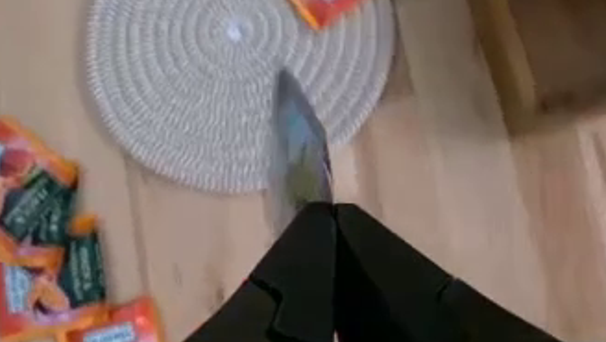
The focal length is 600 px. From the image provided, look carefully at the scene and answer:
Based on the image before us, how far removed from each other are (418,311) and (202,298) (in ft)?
0.979

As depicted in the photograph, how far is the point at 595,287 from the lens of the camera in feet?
1.075

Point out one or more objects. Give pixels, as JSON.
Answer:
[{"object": "dark sachet", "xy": [300, 146]}]

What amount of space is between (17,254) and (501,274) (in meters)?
0.280

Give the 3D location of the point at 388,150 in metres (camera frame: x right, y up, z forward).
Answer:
(0.049, 0.012, 0.350)

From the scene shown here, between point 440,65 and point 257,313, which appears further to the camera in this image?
point 440,65

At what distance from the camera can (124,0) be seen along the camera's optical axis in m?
0.377

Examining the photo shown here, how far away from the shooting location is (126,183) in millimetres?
365

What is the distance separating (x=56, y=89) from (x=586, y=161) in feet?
1.058

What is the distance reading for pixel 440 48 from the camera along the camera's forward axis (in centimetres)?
35.3

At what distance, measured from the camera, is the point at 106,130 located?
369 millimetres

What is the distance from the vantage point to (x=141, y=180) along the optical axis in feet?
1.195

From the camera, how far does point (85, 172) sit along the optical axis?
0.369 m

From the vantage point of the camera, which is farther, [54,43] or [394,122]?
[54,43]

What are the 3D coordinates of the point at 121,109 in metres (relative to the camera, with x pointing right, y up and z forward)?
(-0.113, 0.038, 0.367)

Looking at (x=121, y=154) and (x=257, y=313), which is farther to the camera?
(x=121, y=154)

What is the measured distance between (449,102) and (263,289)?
295mm

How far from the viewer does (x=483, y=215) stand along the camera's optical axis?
1.112 ft
